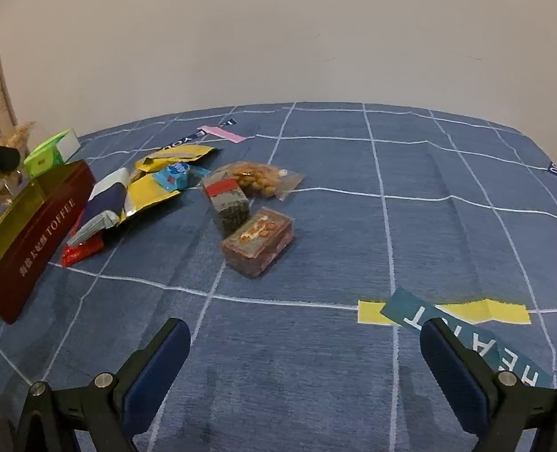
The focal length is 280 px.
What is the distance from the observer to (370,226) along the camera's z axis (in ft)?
0.727

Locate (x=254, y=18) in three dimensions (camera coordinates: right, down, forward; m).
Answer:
(-0.053, -0.381, 0.399)

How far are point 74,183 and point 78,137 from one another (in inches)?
21.32

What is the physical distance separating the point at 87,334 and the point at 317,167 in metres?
0.281

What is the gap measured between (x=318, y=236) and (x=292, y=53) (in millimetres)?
389

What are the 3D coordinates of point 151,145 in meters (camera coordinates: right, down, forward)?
(-0.224, -0.142, 0.433)

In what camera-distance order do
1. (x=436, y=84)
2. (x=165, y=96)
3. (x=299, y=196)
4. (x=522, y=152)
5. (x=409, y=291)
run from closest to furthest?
1. (x=409, y=291)
2. (x=299, y=196)
3. (x=522, y=152)
4. (x=436, y=84)
5. (x=165, y=96)

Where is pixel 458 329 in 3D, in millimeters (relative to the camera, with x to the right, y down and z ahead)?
(114, 66, 140)

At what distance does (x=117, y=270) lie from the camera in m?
0.220

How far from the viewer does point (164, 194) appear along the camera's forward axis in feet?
0.887

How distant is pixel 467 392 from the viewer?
2.18 inches

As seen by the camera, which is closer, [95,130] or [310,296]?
[310,296]

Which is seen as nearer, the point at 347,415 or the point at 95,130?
the point at 347,415

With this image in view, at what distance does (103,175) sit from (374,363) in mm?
450

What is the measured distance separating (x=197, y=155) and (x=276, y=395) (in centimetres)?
27.5

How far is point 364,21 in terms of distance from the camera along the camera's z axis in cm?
36.4

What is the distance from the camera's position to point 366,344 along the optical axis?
0.481 feet

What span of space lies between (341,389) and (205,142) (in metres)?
0.372

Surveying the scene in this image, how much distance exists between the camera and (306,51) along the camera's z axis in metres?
0.426

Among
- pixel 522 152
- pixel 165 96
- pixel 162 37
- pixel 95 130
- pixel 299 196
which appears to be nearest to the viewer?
pixel 299 196

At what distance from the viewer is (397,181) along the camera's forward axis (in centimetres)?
26.7

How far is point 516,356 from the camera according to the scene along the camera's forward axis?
0.370 feet

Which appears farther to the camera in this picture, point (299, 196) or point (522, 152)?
point (522, 152)
